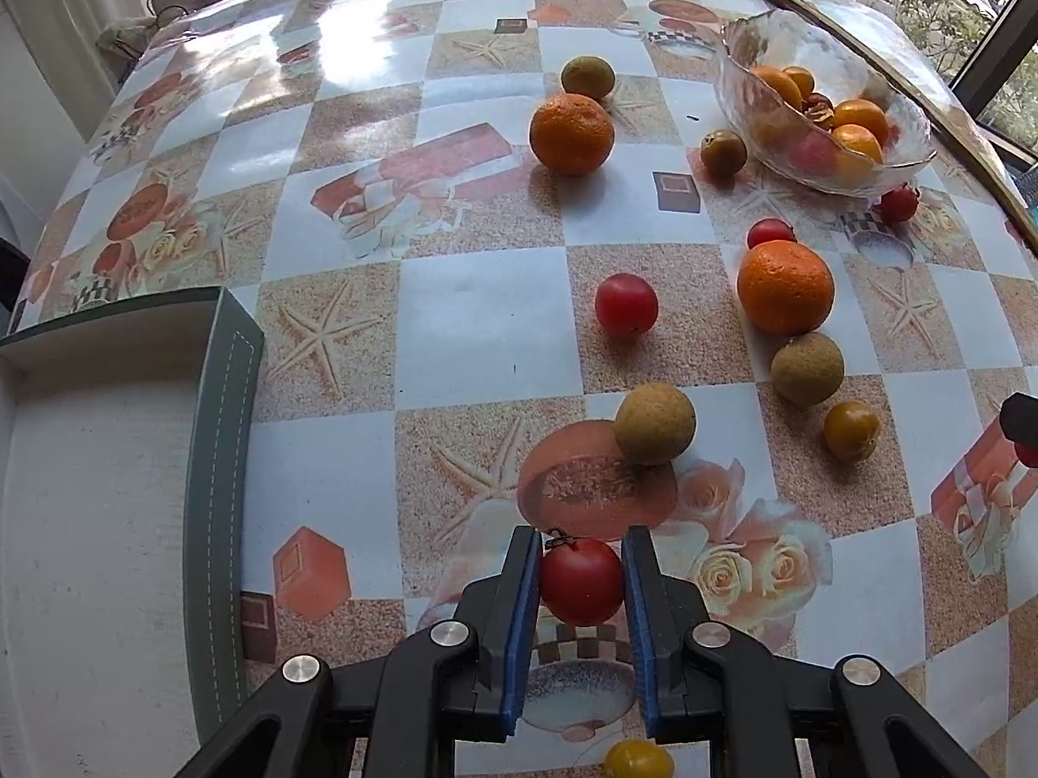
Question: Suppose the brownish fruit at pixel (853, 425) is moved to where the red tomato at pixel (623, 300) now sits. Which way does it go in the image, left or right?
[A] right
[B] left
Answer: B

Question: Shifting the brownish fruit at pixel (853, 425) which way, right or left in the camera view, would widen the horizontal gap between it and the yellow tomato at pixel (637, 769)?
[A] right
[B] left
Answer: A

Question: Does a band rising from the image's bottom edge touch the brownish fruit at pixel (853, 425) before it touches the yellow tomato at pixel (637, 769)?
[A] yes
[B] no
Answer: B

